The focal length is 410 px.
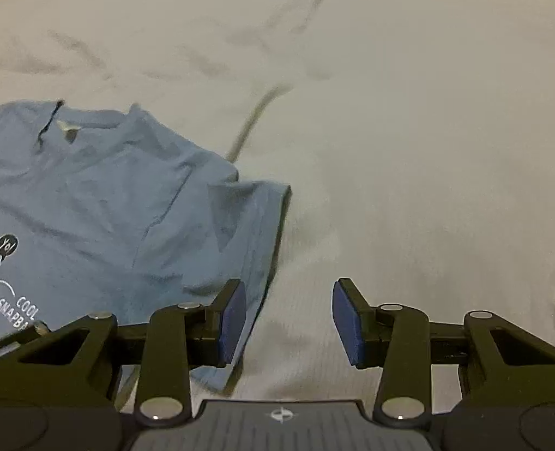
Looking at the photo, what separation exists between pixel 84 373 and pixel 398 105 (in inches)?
12.60

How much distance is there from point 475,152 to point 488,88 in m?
0.07

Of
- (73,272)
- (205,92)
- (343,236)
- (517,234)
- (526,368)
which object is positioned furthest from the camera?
(205,92)

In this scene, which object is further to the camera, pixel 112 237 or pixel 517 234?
pixel 112 237

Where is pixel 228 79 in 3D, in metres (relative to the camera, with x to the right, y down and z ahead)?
(-0.060, -0.177, 0.470)

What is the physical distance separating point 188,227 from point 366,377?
0.684 feet

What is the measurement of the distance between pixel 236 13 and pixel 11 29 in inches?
22.02

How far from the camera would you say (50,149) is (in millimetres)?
473

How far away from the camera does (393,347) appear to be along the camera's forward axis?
0.257 feet

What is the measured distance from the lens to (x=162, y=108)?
1.523 ft

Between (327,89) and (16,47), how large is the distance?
0.65 metres

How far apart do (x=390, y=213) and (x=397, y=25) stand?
0.24 m

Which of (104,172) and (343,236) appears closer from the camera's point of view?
(343,236)

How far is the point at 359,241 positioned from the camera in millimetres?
283

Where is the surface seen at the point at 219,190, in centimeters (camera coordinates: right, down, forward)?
(-5.3, -3.3, 37.4)

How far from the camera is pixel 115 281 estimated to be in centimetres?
36.2

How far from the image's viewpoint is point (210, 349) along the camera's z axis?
3.57 inches

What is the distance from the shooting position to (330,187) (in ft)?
1.03

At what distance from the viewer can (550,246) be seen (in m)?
0.22

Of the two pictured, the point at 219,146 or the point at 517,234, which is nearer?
the point at 517,234

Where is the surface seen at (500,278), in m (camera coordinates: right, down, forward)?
(0.140, 0.036, 0.228)

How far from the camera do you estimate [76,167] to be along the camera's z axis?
44.4 centimetres

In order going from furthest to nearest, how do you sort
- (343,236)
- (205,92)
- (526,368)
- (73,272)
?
(205,92)
(73,272)
(343,236)
(526,368)
